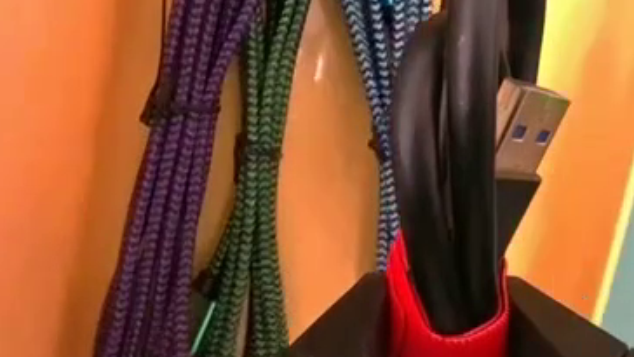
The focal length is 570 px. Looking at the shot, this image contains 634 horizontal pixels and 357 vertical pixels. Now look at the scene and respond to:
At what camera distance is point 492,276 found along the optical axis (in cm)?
8.5

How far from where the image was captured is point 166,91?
0.154m

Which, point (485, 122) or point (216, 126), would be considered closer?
point (485, 122)

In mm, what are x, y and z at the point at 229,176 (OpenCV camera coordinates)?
(-25, 0, 168)

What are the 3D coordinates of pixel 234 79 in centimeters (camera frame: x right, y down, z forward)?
(-2.2, -2.7, 16.2)

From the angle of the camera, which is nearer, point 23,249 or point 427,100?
point 427,100

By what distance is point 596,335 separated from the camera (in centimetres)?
7.3

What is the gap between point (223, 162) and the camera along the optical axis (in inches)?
6.57

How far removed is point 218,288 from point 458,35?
11.1 cm

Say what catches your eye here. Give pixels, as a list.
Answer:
- red band [448, 356]

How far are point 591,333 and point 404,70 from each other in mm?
47

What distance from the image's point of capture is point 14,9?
10.8 cm

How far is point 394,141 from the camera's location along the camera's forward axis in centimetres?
8.5

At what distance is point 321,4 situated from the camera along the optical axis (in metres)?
0.168

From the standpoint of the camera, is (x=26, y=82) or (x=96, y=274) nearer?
(x=26, y=82)

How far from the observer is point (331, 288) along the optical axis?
0.607ft

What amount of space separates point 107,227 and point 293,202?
53mm

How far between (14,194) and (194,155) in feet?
0.150
